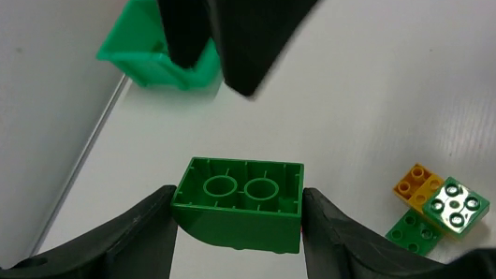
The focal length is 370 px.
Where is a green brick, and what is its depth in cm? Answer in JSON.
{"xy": [413, 234], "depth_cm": 29.4}
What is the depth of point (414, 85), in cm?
35.9
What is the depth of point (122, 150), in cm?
53.7
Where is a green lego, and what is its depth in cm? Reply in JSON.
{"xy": [238, 204], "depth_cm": 13.7}
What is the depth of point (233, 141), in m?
0.440
